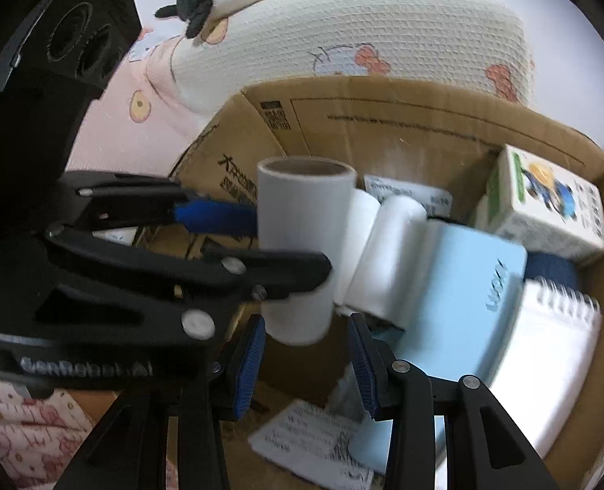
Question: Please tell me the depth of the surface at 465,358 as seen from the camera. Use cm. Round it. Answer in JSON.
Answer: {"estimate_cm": 9}

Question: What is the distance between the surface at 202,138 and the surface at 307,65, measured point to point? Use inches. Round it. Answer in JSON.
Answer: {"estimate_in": 8}

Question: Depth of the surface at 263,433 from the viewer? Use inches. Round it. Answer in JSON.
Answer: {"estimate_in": 5}

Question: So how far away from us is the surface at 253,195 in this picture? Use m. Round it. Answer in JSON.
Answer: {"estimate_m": 0.21}

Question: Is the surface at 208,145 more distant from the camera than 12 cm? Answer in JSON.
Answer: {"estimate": true}

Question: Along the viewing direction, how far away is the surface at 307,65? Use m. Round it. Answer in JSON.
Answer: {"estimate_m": 0.26}

